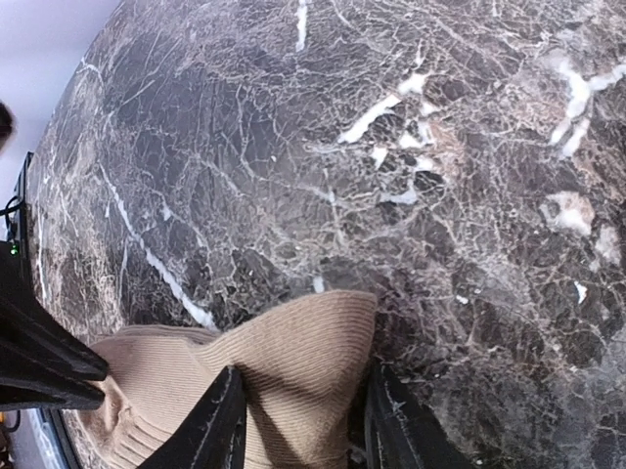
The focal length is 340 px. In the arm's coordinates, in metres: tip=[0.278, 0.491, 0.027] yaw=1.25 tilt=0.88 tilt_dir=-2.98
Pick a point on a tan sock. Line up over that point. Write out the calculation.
Tan sock: at (300, 356)
Spot straight below the gripper: (305, 403)
Offset right in the picture: about 0.006 m
Offset up in the picture: about 0.016 m
Picture right, in the arm's axes = (cos(yaw), sin(yaw)) = (cos(1.25), sin(1.25)) = (0.315, 0.949)
Picture up, in the arm's axes = (-sin(yaw), cos(yaw)) = (-0.949, 0.315)
Move = offset right * picture right + offset up * picture up = 0.006 * (0.315, 0.949) + 0.016 * (-0.949, 0.315) = (-0.013, 0.011) m
New position = tip + move = (0.278, 0.491) + (-0.013, 0.011) = (0.265, 0.502) m
Distance to move = sqrt((-0.013)^2 + 0.011^2) = 0.017 m
Lined up already (within 0.02 m)? 0.017 < 0.02, so yes
